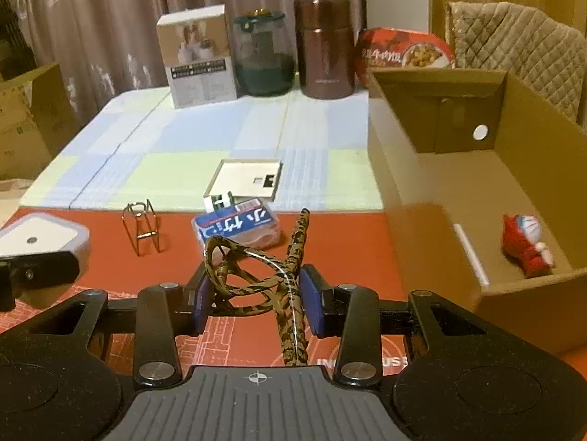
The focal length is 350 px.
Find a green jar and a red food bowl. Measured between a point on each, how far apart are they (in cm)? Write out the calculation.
Green jar: pixel (262, 54), depth ≈ 62.1 cm
Red food bowl: pixel (401, 52), depth ≈ 57.2 cm
Gap across the image ≈ 26.0 cm
Depth gap = 62.1 - 57.2 = 4.9 cm
Straight-line distance = √(gap across the image² + depth gap²) = √(26.0² + 4.9²) = 26.5 cm
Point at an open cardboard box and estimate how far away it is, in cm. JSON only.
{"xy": [441, 238], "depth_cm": 18.8}
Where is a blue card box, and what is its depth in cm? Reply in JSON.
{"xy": [238, 227], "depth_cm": 34.6}
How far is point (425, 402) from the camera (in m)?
0.04
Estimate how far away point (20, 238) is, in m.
0.18
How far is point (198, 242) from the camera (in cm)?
34.6
